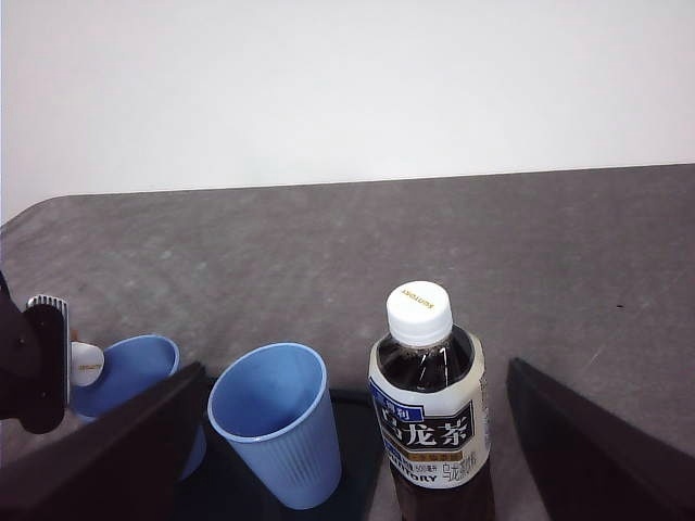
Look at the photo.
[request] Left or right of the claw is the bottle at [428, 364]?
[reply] That's right.
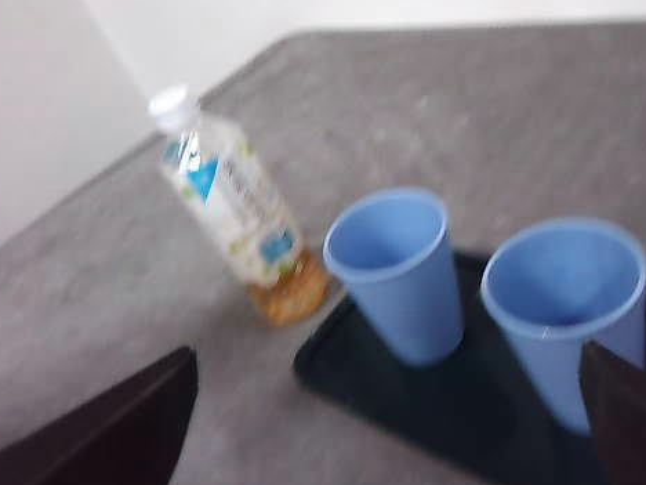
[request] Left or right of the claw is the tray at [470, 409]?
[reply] That's right.
